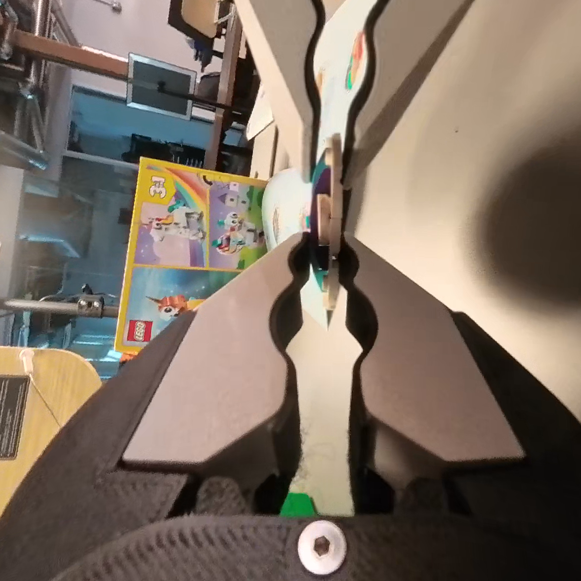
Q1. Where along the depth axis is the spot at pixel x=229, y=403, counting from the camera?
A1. Roughly 7.5 centimeters.

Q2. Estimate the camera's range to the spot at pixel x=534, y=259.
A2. Roughly 11.7 centimeters.

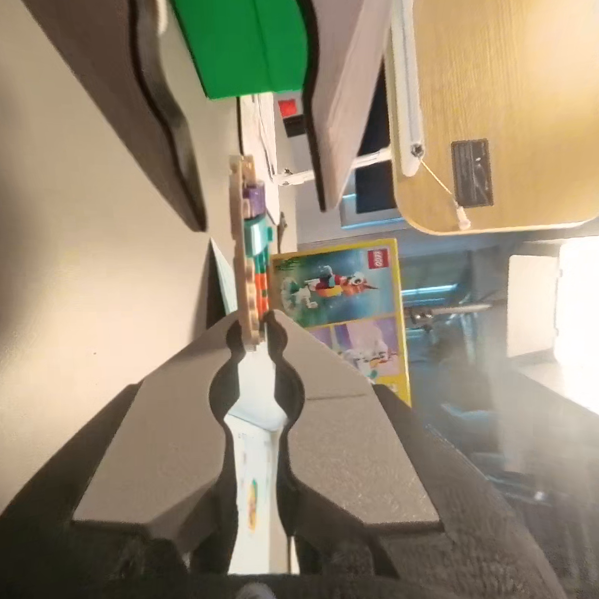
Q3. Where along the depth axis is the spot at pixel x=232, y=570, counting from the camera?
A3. Roughly 22.9 centimeters.

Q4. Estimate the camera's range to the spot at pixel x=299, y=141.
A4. Roughly 361.9 centimeters.

